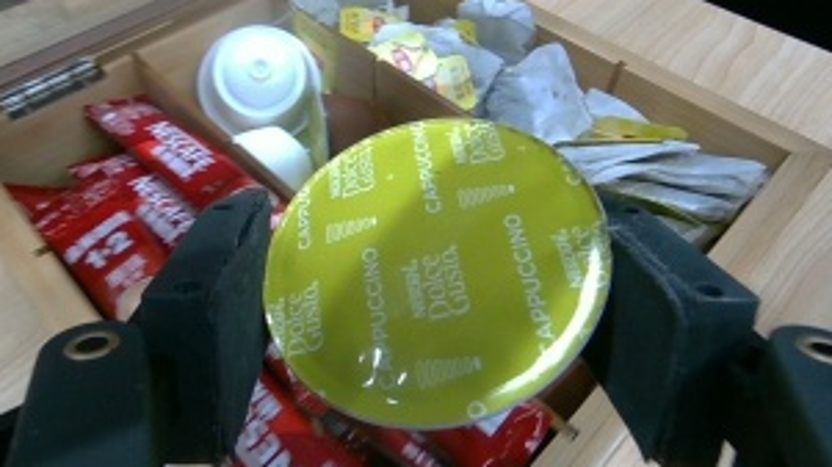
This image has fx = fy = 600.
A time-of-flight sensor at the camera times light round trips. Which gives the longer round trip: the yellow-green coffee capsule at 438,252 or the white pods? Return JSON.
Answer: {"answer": "the white pods"}
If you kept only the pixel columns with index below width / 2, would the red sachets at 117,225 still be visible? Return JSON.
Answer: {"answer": "yes"}
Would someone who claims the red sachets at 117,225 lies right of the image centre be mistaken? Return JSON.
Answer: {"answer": "yes"}
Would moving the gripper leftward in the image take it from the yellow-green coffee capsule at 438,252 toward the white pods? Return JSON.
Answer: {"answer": "yes"}
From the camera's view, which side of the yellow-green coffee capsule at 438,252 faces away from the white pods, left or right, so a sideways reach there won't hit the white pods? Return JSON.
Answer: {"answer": "right"}
